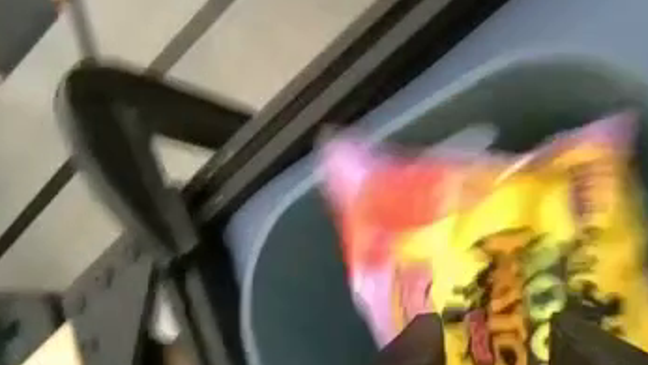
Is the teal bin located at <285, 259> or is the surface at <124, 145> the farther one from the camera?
The surface at <124, 145> is the more distant one.
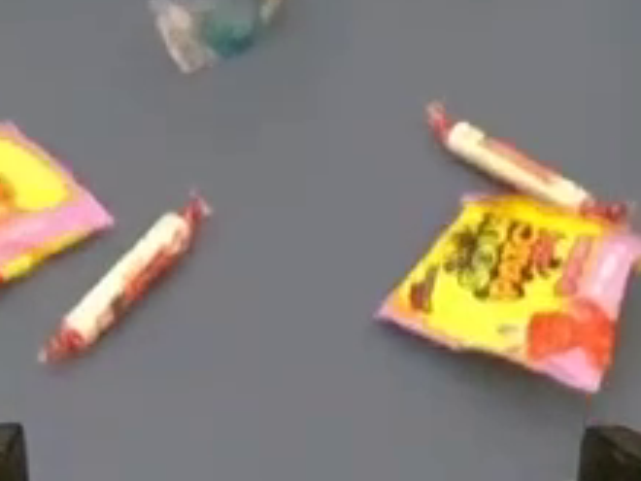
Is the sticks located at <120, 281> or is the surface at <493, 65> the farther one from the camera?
The surface at <493, 65> is the more distant one.
